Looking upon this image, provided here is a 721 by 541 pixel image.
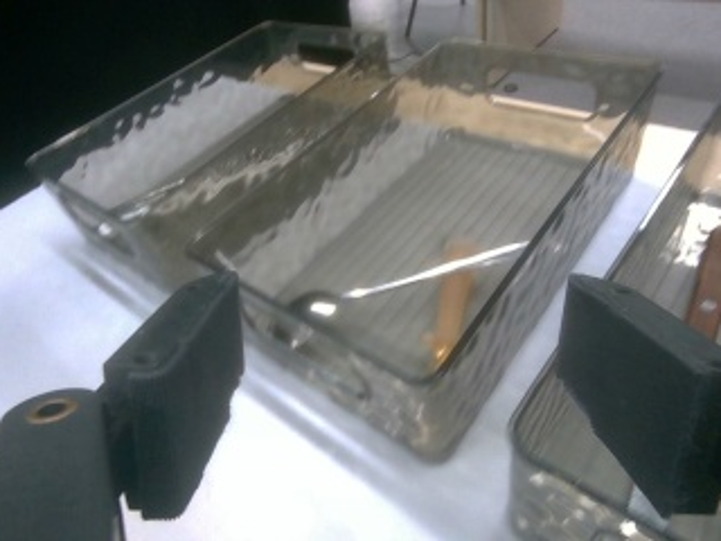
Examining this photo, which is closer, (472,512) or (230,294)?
(230,294)

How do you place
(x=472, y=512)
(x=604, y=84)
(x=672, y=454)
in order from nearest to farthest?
(x=672, y=454) < (x=472, y=512) < (x=604, y=84)

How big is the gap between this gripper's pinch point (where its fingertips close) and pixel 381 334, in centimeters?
17.5

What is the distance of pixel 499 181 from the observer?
363 mm

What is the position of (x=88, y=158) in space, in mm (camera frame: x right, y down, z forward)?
(-216, -89, 386)

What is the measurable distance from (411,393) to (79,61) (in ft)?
1.849

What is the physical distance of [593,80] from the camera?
0.323 metres

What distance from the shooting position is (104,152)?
1.303ft

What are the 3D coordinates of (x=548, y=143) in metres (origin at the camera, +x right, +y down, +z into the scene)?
(0.144, -0.098, 0.376)

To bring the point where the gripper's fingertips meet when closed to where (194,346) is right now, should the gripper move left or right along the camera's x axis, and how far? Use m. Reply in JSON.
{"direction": "left", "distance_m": 0.032}

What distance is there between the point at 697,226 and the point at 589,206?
9.1 centimetres

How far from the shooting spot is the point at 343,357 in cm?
20.0

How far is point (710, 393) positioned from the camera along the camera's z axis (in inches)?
2.50

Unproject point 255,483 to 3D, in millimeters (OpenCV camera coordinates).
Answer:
(-51, 104, 238)

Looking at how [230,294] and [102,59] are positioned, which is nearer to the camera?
[230,294]

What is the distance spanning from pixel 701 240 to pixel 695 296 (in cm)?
5.6

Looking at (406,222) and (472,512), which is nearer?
(472,512)

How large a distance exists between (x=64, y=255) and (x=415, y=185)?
11.37 inches

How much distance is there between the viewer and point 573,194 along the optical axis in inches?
9.04

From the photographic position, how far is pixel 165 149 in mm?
441

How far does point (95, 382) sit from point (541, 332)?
26.6 cm

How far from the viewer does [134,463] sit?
0.208ft

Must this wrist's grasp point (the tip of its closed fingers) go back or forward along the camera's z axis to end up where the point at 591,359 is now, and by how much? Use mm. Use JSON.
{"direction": "back", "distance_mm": 27}

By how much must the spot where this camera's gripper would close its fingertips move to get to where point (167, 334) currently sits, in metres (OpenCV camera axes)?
(-0.035, 0.003, -0.043)

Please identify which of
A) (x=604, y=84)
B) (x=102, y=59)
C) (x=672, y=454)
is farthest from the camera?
(x=102, y=59)

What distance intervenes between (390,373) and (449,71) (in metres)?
0.286

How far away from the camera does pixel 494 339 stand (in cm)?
21.7
